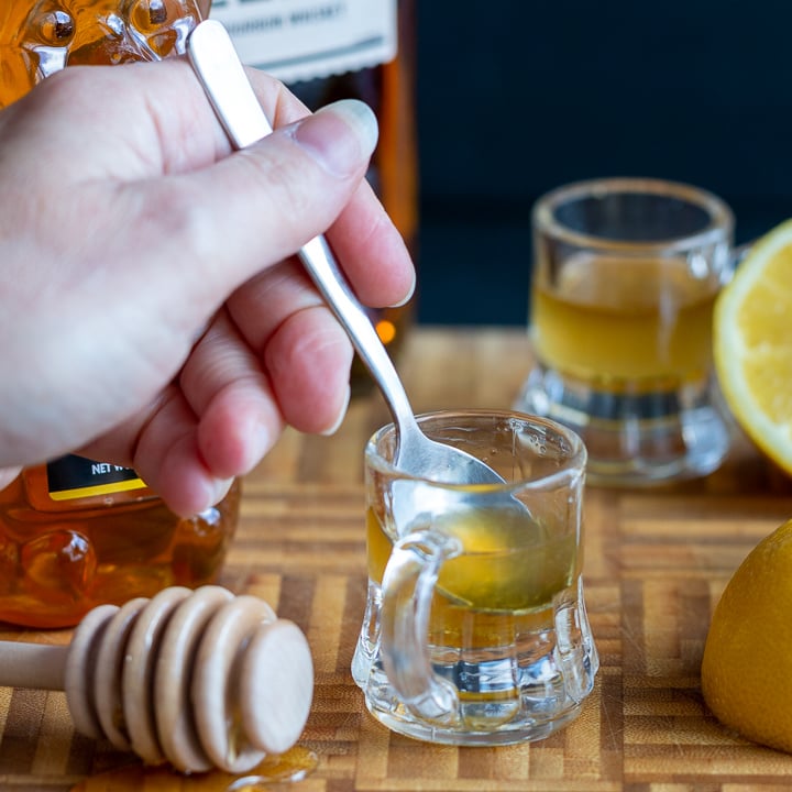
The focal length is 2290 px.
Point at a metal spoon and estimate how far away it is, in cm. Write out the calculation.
Location: (326, 267)
Opposite edges: (194, 30), (448, 482)
Span in pixels = sqrt((448 - 194)^2 + (482 - 30)^2) = 518 px
True span: about 10.1 cm
Distance = focal length * true span / span in pixels = 2290 * 10.1 / 518 = 44.7 cm
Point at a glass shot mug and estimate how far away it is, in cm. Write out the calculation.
Location: (477, 585)
Opposite edges: (464, 744), (491, 414)
Span in pixels = sqrt((491 - 464)^2 + (744 - 414)^2) = 331 px
True span: about 6.3 cm
Distance = focal length * true span / span in pixels = 2290 * 6.3 / 331 = 43.6 cm
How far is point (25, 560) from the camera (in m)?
0.481
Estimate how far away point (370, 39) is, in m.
0.576
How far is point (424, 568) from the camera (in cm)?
41.6
